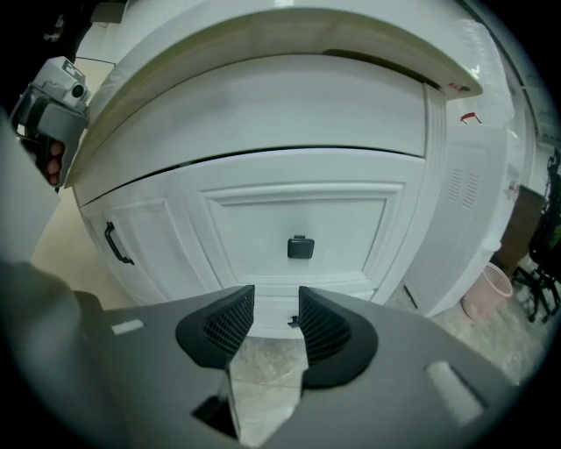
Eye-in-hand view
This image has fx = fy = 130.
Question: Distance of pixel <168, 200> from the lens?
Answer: 173mm

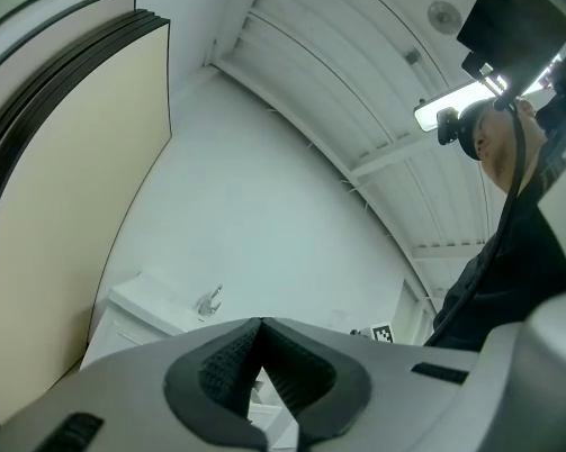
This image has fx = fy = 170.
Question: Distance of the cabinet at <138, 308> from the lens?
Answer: 519mm

